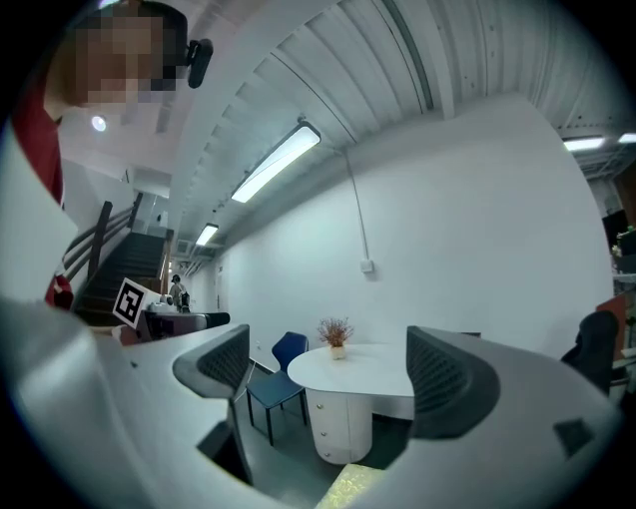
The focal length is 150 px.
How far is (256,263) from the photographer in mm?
2201

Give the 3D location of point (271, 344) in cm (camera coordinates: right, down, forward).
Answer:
(-62.0, 118.6, 177.0)

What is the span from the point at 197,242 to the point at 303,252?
2.642 meters

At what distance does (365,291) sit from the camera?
3.578 ft

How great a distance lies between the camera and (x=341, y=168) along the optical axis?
1381 millimetres

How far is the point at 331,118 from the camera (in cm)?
104.9

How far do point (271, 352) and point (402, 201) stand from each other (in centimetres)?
225.2

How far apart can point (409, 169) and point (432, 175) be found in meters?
0.185

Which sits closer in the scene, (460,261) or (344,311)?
(460,261)

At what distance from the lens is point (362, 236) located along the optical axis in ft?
3.820

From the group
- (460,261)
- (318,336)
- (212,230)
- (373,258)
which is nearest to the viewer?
(460,261)

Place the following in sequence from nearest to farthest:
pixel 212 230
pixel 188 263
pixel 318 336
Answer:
pixel 318 336 < pixel 212 230 < pixel 188 263

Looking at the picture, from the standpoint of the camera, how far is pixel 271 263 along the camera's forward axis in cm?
193.4

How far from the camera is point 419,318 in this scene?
819mm

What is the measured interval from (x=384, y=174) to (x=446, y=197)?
519 millimetres

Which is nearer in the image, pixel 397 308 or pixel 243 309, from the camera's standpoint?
pixel 397 308

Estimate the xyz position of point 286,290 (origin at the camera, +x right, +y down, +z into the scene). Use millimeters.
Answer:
(-365, 416, 1677)

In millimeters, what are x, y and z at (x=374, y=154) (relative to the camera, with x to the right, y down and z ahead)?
(510, -910, 1159)

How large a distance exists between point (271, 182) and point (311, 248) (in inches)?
43.97

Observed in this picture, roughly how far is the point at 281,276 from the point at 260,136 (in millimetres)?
1521

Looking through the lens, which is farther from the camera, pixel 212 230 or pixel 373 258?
pixel 212 230

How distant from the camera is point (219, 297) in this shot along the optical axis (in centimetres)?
330.0

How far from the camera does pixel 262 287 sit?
2.020 metres
